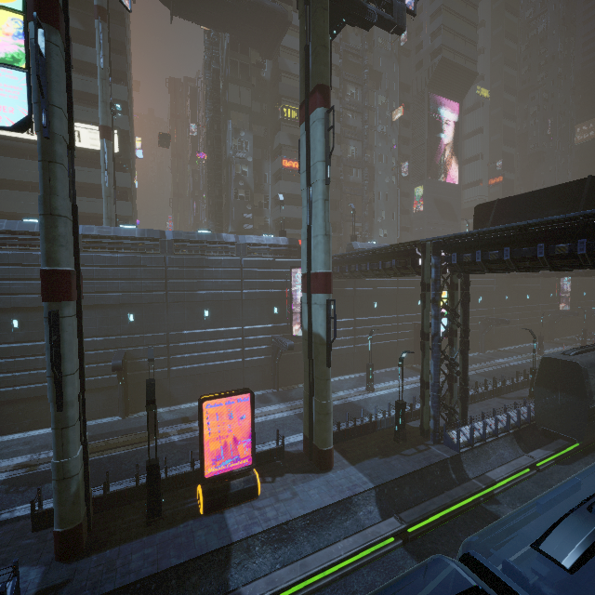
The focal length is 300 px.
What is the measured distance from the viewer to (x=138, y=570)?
1009cm

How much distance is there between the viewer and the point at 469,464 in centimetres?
1664

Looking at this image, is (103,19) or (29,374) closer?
(29,374)

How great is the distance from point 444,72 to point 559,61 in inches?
2028

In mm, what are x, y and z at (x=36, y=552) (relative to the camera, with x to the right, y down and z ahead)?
(-9464, 9262, 10797)

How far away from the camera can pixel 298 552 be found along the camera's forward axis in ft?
38.0

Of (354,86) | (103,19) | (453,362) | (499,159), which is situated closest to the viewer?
(453,362)

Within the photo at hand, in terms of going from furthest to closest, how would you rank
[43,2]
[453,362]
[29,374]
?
[29,374] → [453,362] → [43,2]

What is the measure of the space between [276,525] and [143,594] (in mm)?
4755

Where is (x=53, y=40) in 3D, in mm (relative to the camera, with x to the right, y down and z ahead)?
(-8017, -8445, 9773)

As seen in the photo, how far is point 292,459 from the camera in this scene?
16328mm

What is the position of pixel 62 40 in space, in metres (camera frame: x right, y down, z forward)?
(-8.12, -8.89, 10.29)

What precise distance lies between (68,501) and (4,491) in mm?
7305

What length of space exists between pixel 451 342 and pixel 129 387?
23.3 metres

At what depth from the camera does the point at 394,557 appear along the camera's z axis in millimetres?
11633

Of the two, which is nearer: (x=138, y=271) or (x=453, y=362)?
(x=453, y=362)

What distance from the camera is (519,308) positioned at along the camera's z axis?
44.5 meters

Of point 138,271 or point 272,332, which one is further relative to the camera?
point 272,332

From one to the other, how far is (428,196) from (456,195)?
7.50 metres

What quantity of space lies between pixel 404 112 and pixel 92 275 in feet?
179

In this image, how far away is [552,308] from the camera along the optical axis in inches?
1919

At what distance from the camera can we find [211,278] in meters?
24.7

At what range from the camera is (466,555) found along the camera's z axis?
18.0 ft
